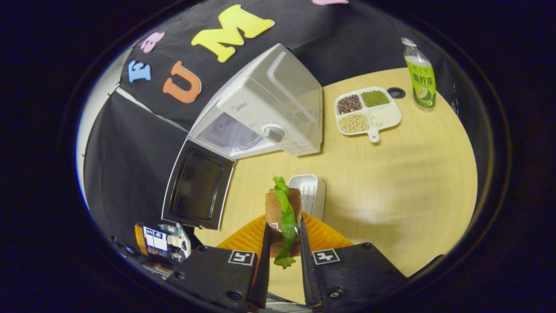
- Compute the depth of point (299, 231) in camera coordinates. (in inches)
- 4.2 inches
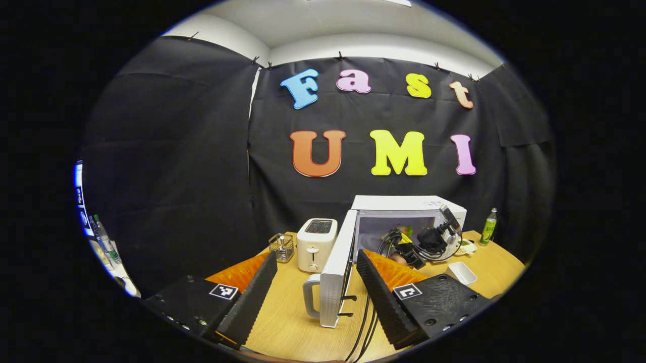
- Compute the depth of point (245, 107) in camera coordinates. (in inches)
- 33.5 inches
